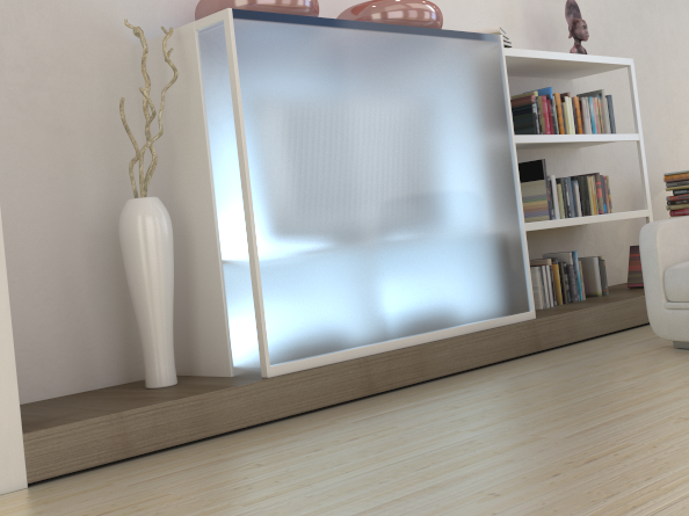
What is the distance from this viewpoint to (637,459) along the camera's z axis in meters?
2.63

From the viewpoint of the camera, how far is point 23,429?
3258mm

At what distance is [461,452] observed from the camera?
9.70 ft

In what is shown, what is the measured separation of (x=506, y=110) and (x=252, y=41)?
1.55 meters

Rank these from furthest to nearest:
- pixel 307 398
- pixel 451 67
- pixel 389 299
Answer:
pixel 451 67
pixel 389 299
pixel 307 398

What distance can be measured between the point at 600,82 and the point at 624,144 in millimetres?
465

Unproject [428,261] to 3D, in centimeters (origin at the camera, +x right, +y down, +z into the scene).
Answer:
(37, 1, 450)

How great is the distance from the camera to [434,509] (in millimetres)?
2388

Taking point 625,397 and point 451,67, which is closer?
point 625,397

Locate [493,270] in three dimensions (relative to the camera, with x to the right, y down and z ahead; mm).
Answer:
(696, 58, 4797)

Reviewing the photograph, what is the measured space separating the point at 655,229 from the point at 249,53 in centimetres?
200

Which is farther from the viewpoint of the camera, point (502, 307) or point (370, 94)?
point (502, 307)

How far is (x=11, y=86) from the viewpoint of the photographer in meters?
3.96

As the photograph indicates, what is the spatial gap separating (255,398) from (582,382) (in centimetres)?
125

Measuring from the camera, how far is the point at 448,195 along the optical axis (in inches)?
182

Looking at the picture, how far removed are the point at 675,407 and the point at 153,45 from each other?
2467 mm

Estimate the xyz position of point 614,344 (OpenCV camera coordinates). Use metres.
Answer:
(1.30, 0.42, 4.95)

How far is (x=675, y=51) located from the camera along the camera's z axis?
749 centimetres

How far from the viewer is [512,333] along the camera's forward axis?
481 centimetres

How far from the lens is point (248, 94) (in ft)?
12.7

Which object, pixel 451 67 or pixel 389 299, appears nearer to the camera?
pixel 389 299

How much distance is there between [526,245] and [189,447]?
6.97 feet

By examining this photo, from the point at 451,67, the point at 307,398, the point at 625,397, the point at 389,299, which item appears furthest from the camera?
the point at 451,67
